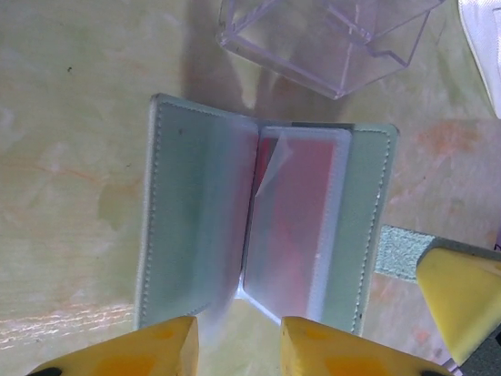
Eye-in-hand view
Query: How much reach is still needed along the approach axis to get level with the card holder at (195,210)? [mm] Answer in JSON.
Result: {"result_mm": 74}
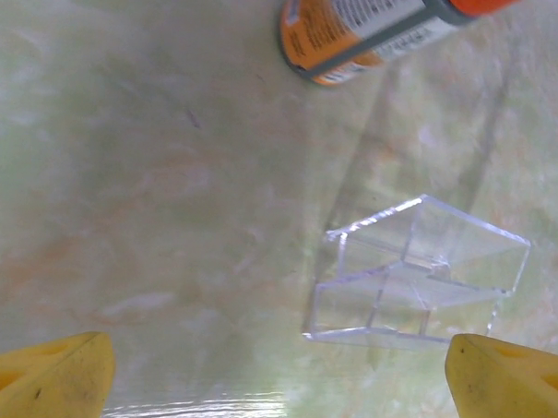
Query: How much reach is still needed along the approach axis to get level with the orange-capped bottle at (367,31)? [mm] Answer in JSON.
Result: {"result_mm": 105}
